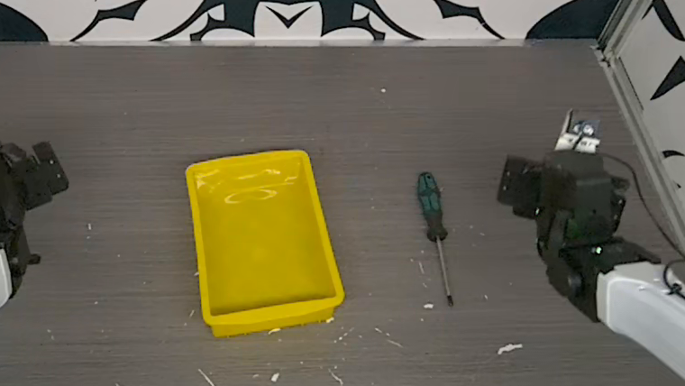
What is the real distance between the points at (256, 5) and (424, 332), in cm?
62.3
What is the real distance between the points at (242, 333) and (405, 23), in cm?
65.3
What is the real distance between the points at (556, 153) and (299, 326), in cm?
39.3
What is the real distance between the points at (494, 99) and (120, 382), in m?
0.761
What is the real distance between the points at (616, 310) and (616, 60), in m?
0.805
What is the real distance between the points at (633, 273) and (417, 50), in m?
0.702
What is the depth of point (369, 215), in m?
1.018
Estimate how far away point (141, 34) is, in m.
1.258
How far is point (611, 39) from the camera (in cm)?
125.1
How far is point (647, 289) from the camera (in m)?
0.588
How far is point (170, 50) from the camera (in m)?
1.259
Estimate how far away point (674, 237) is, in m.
1.026
